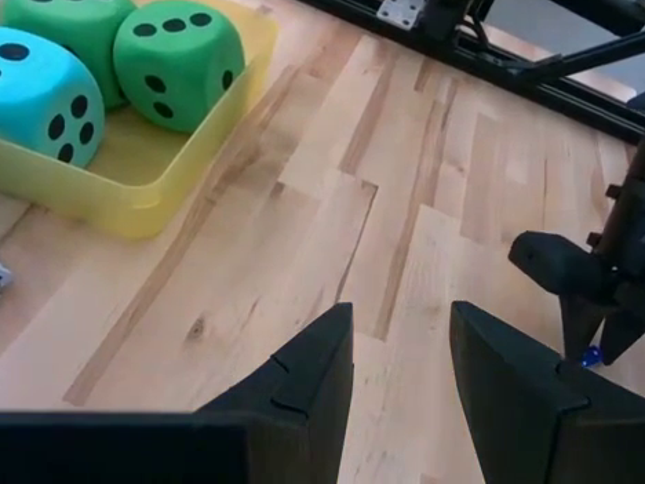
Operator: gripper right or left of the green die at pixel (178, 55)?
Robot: right
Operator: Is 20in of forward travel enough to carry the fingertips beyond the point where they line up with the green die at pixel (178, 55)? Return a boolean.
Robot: true
